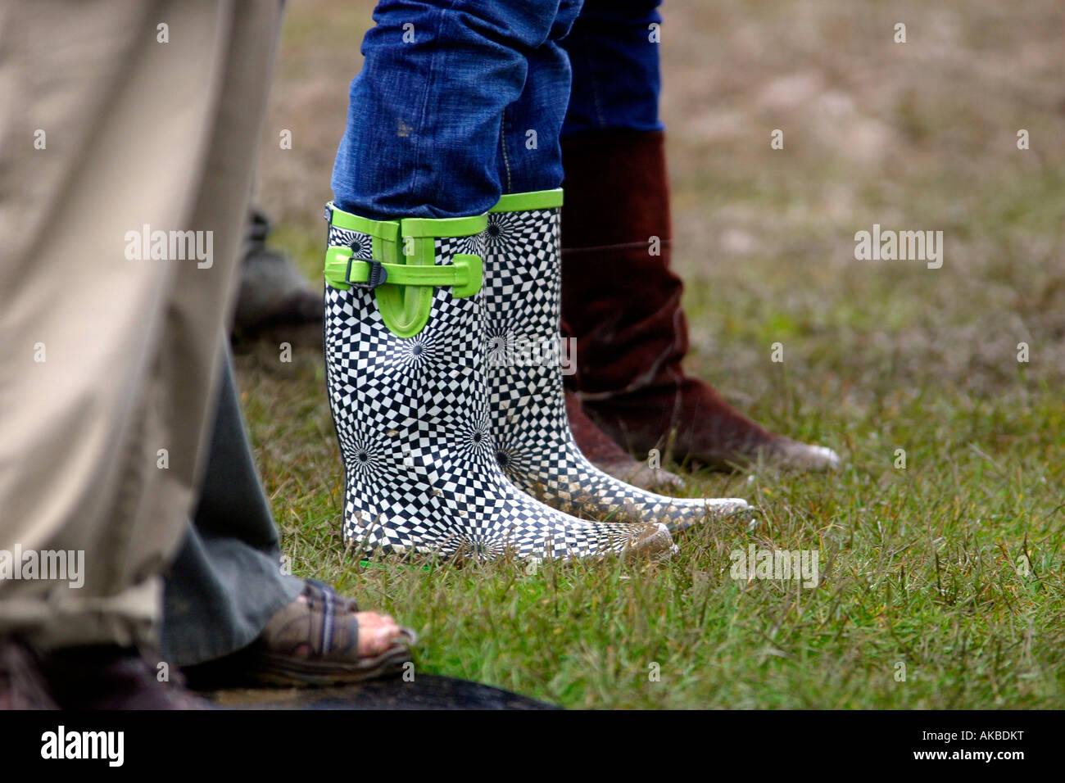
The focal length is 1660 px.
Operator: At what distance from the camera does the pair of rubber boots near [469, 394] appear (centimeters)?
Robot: 135.5 cm
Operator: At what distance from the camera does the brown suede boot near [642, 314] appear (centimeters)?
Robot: 172.9 cm
